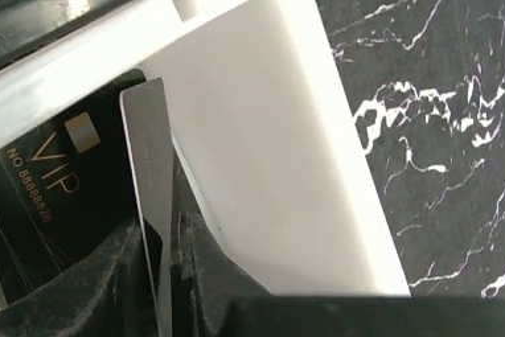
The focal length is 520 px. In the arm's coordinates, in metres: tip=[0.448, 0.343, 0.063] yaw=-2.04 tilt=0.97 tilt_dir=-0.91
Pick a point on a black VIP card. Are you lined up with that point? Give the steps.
Black VIP card: at (45, 171)
Going straight down, the gripper lands at: (157, 222)
Gap right in the image: about -0.024 m
Gap up in the image: about 0.015 m
Image right, in the arm's axes = (cos(yaw), sin(yaw)) = (cos(-2.04), sin(-2.04)) = (-0.452, -0.892)
Image up, in the arm's axes = (-sin(yaw), cos(yaw)) = (0.892, -0.452)
Move = gap right * image right + gap up * image up = -0.024 * (-0.452, -0.892) + 0.015 * (0.892, -0.452) = (0.024, 0.015) m
Goal = tip + move = (0.448, 0.343) + (0.024, 0.015) = (0.472, 0.358) m
Length of the move = sqrt(0.024^2 + 0.015^2) = 0.028 m
Lined up (within 0.02 m)? 0.028 >= 0.02, so no
